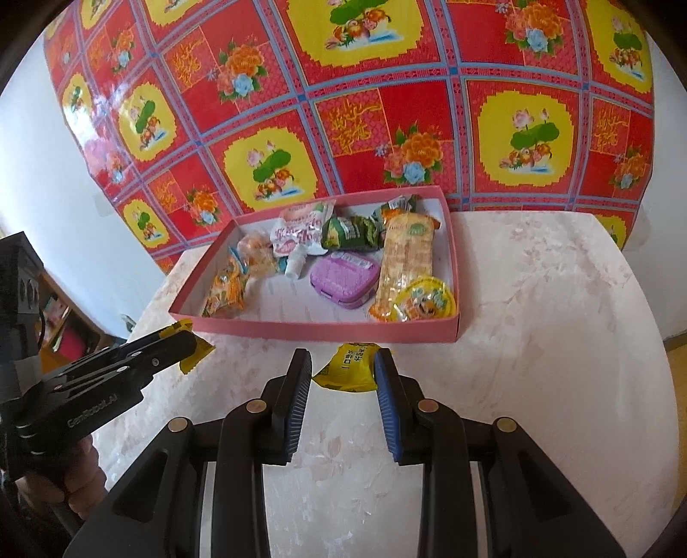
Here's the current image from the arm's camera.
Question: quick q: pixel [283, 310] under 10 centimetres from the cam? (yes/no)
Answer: no

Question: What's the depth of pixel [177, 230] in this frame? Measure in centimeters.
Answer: 37.7 centimetres.

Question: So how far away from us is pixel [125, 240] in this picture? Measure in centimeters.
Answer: About 44.0 centimetres from the camera.

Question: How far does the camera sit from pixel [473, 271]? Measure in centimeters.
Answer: About 20.8 centimetres.

